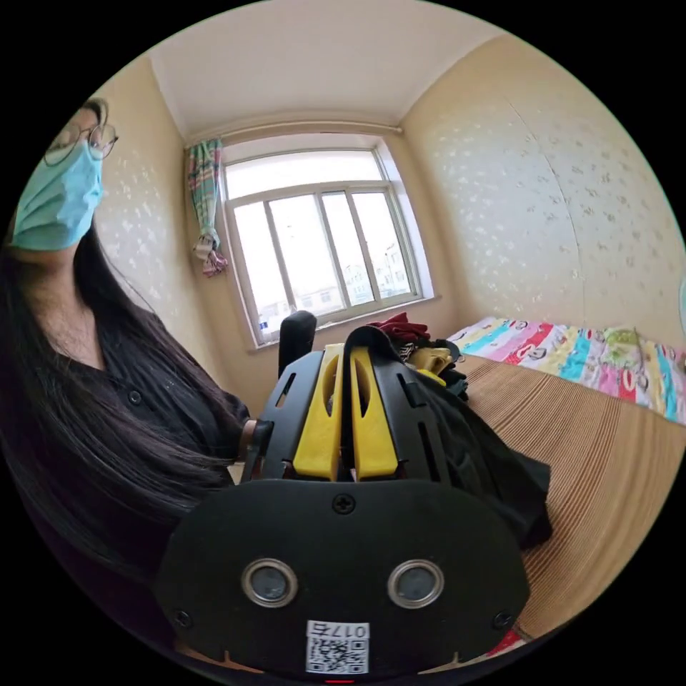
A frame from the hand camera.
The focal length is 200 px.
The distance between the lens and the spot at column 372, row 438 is 7 cm.
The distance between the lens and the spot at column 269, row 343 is 171 cm.
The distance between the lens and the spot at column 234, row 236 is 153 cm.
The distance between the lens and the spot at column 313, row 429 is 7 cm.
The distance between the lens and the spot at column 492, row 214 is 122 cm.
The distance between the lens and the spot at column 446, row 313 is 204 cm.
